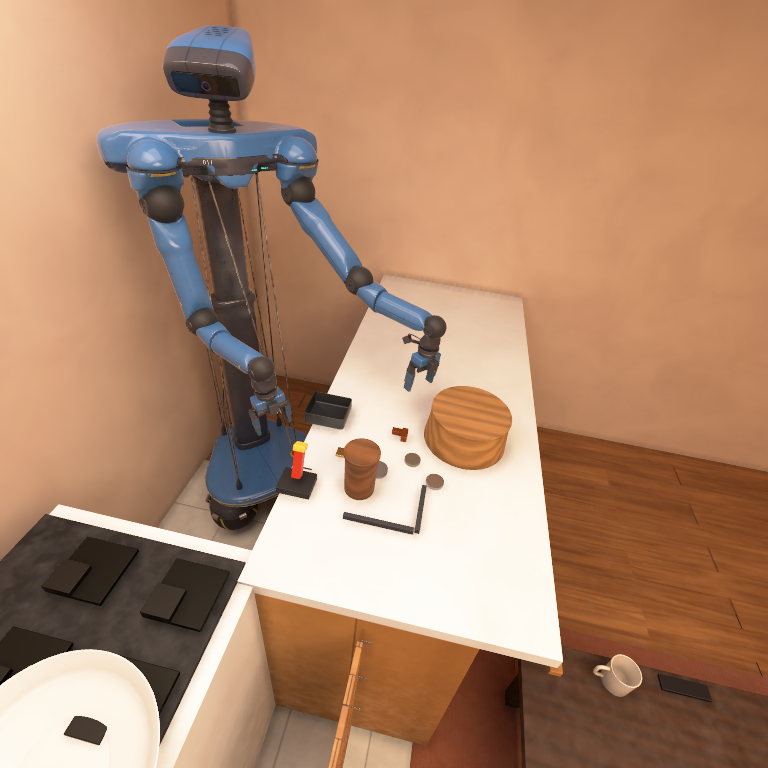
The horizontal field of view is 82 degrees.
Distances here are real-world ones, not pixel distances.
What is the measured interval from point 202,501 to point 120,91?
1.759m

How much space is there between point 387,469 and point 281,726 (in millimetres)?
1041

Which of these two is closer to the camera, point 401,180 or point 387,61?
point 387,61

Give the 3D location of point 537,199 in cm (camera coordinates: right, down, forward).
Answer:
(74.0, -88.9, 212.7)

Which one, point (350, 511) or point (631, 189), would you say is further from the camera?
point (631, 189)

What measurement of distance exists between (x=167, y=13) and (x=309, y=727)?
2576 mm

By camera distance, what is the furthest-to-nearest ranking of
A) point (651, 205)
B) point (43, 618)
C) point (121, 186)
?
point (651, 205)
point (121, 186)
point (43, 618)

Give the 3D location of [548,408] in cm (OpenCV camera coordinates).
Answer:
(106.2, 15.8, 284.9)

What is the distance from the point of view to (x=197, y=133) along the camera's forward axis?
1.256 metres

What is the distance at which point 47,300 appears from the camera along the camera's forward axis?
4.266 feet

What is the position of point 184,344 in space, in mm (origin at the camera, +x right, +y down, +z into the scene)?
(-929, -184, 2054)

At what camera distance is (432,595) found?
1.088m

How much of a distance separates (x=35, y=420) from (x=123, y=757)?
986 millimetres

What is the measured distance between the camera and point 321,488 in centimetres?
131.0

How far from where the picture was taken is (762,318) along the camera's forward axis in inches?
88.76

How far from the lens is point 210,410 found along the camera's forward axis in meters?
2.429

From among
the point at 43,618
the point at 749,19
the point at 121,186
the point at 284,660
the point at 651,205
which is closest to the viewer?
the point at 43,618

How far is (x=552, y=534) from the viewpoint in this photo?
2302mm

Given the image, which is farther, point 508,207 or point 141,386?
point 508,207

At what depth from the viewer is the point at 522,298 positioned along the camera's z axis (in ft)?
8.003

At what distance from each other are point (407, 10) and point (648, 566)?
2758mm

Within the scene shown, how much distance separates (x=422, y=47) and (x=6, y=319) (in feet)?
6.050

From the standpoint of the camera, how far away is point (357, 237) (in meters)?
2.414
